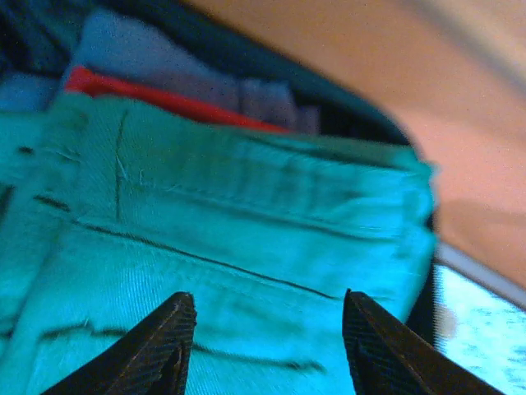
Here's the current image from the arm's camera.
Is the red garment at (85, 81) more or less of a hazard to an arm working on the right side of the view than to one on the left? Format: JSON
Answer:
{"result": "less"}
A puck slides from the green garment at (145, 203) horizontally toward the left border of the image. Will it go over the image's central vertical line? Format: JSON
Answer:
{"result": "no"}
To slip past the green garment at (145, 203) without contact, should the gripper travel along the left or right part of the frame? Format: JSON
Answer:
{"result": "right"}
